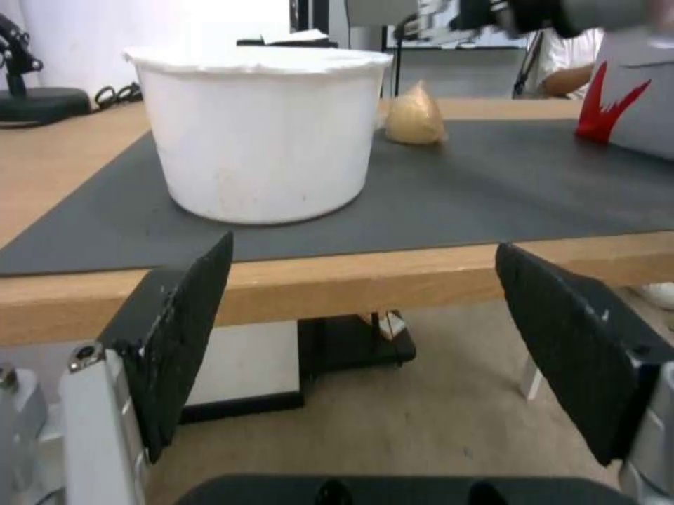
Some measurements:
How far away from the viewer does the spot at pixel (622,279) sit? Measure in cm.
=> It's roughly 28.1 centimeters from the lens.
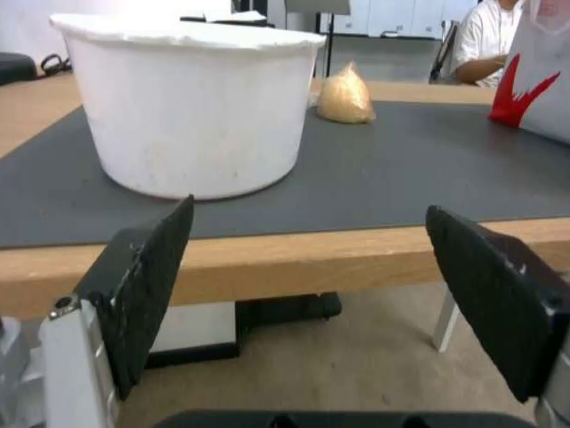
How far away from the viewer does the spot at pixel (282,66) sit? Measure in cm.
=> It's roughly 23.6 centimeters from the lens.
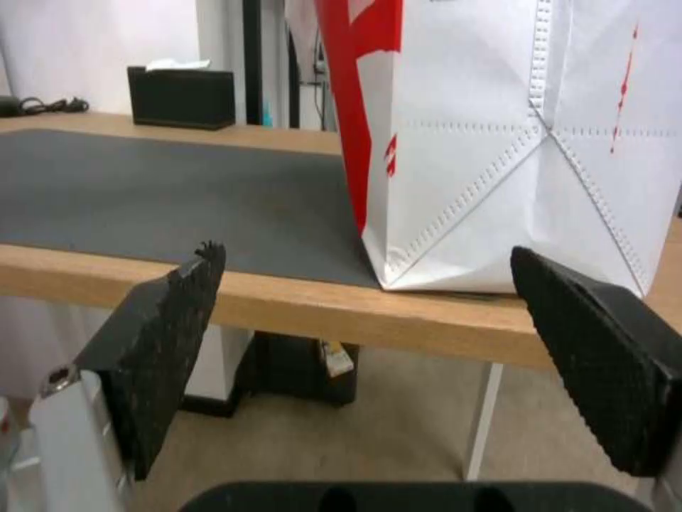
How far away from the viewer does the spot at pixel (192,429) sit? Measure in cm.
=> It's roughly 117.7 centimeters from the lens.
